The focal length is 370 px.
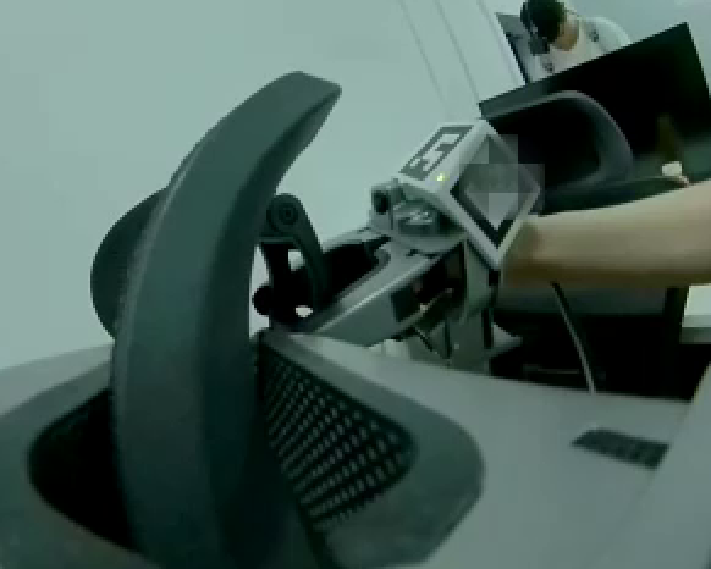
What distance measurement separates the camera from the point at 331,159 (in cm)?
120.3

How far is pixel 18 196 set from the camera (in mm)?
614

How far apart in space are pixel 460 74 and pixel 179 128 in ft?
4.816

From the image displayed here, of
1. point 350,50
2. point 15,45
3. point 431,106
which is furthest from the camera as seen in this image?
point 431,106

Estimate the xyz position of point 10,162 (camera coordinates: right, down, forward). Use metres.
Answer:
(-0.799, -0.234, 0.585)

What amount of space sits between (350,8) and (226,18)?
1.961ft

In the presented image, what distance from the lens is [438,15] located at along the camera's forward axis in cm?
164.1

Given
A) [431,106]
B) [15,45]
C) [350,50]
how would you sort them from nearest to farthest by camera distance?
[15,45] → [350,50] → [431,106]

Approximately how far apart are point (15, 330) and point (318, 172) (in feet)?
3.239

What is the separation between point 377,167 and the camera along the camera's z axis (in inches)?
52.74

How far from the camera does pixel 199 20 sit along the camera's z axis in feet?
2.790

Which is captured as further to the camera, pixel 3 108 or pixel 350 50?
pixel 350 50

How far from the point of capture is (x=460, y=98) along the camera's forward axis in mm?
1699

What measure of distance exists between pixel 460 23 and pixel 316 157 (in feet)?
4.450

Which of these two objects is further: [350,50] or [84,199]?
[350,50]

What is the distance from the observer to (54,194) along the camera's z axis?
2.203 ft

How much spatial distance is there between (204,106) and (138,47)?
26.6 centimetres

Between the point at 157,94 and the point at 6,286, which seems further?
the point at 157,94

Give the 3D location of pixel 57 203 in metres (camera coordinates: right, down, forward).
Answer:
(-0.698, -0.148, 0.679)

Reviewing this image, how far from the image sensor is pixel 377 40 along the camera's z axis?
4.421ft

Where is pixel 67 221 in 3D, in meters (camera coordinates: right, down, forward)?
(-0.676, -0.109, 0.702)

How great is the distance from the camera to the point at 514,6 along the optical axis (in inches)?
89.59

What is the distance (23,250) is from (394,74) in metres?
1.472
